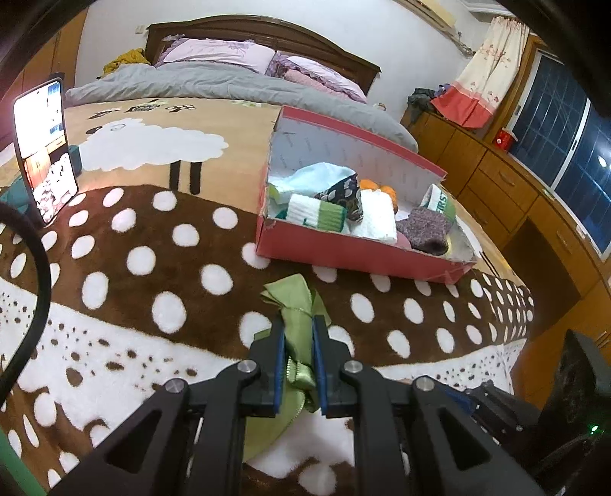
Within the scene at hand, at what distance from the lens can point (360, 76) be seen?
62.36 inches

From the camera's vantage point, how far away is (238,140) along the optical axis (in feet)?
1.240

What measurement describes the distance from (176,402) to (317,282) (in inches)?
6.55

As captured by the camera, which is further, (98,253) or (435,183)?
(435,183)

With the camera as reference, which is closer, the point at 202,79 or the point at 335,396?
the point at 335,396

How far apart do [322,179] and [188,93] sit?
2.580 feet

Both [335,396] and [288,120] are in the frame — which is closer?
[335,396]

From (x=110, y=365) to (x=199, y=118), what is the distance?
54.5 centimetres

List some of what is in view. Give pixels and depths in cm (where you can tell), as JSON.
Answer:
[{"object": "lit phone", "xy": [44, 152]}, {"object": "red box", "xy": [343, 253], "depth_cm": 20.7}, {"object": "green ribbon bow", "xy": [296, 301], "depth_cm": 12.0}, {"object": "wooden dresser", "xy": [535, 213]}]

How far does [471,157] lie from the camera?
1195mm

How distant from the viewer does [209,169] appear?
267mm

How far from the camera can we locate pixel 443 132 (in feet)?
4.646

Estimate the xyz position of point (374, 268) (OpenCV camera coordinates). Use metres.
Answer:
(0.081, 0.008, 0.230)

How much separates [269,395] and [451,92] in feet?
7.888

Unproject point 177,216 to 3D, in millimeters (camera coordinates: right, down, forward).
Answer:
(-111, -41, 198)

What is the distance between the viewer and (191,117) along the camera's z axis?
1.458ft

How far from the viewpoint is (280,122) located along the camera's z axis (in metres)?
0.254

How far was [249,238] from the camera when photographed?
8.52 inches
